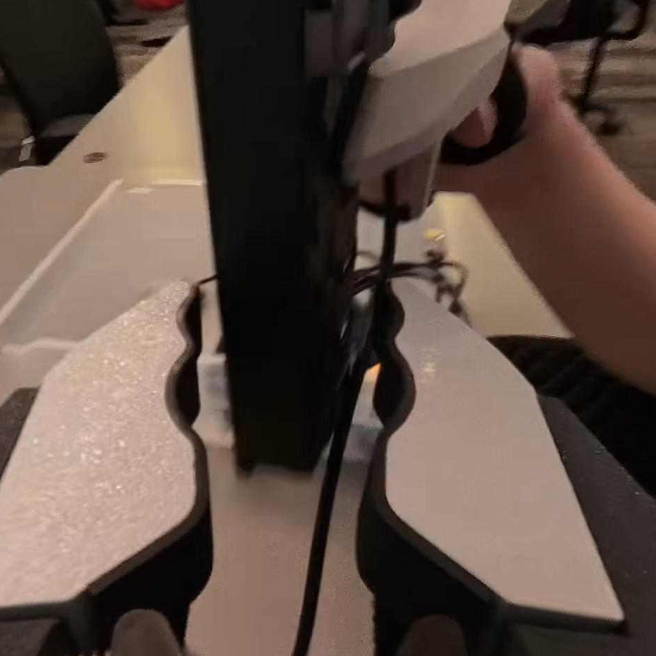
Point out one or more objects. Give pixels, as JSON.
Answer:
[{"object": "clear tray", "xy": [89, 277]}]

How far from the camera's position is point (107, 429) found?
0.082m

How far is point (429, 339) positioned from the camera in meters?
0.107

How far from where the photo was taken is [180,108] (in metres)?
0.964

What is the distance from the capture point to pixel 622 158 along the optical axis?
221.4 cm

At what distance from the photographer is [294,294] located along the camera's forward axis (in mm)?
121
